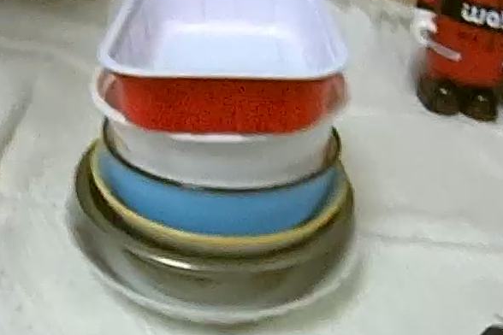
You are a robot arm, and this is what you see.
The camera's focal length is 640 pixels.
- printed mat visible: No
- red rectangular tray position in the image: x=224, y=96
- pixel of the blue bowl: x=211, y=209
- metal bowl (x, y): x=211, y=273
